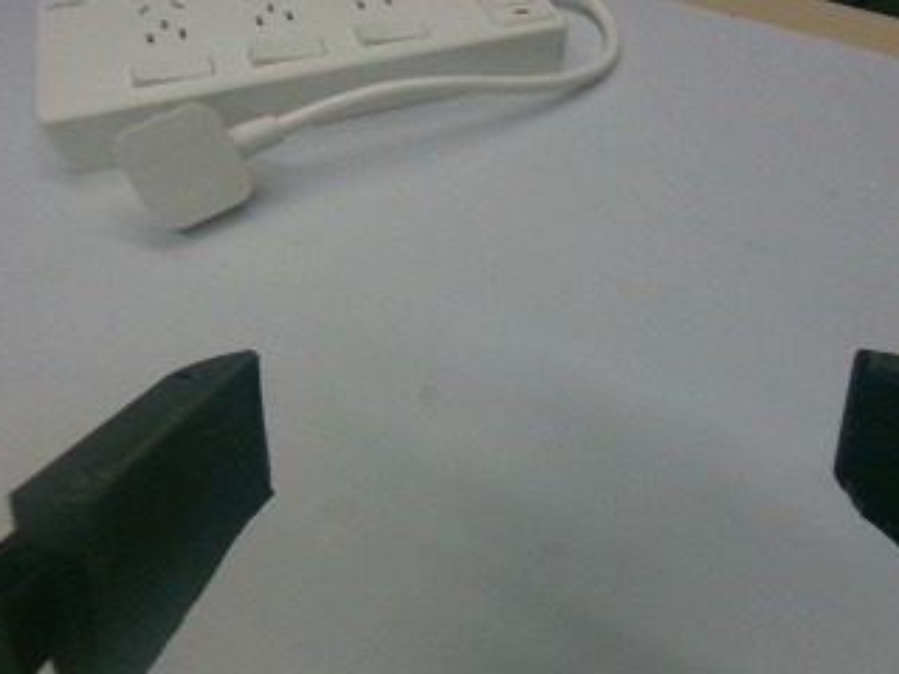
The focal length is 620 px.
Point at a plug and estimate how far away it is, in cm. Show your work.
Location: (178, 156)
Endpoints: (136, 190), (235, 141)
Apparent span = sqrt((235 - 136)^2 + (190 - 141)^2) = 110 px
Real span: about 3.6 cm
Depth = focal length * real span / apparent span = 620 * 3.6 / 110 = 20.3 cm
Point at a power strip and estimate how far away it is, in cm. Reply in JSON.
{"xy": [255, 57], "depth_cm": 24.5}
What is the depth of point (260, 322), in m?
0.21
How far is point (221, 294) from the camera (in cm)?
21.1
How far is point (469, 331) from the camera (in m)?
0.21
